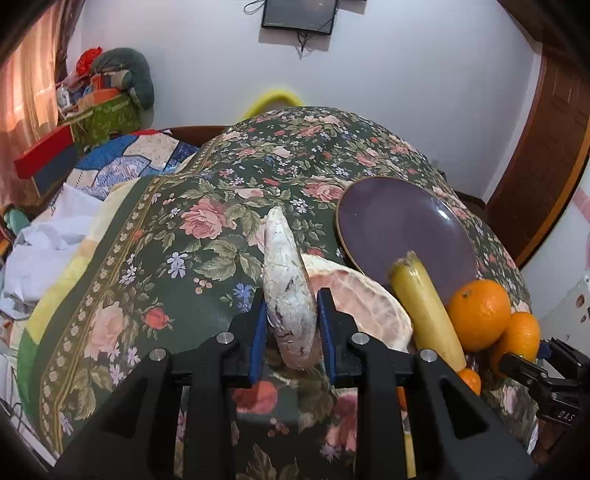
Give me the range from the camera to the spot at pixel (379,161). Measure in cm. 46.1 cm.
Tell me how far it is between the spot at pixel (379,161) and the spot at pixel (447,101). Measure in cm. 139.6 cm.
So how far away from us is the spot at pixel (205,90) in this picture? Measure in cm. 112.8 cm.
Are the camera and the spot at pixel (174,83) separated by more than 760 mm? Yes.
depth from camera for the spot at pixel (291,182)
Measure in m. 0.319 m.
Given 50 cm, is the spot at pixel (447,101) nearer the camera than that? No.
